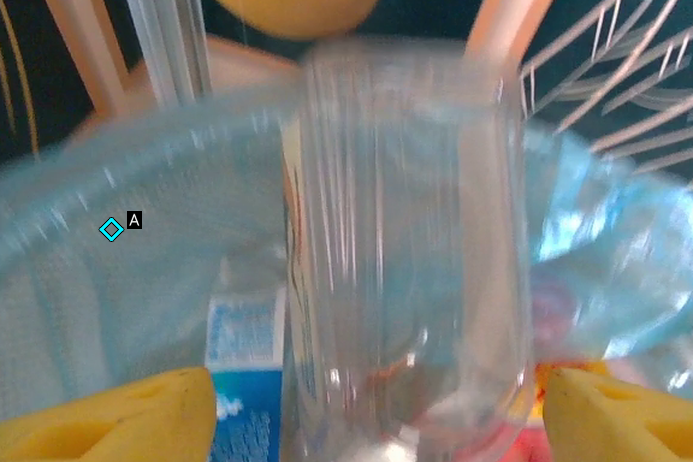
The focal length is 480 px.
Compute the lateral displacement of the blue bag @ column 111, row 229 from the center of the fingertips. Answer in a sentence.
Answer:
The left-right offset of the blue bag @ column 111, row 229 with respect to the end effector is 7.6 cm to the left.
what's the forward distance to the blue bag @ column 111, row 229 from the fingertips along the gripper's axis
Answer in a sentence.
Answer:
Looking down the gripper's axis, the fingertips are behind the blue bag @ column 111, row 229 by 5.1 cm.
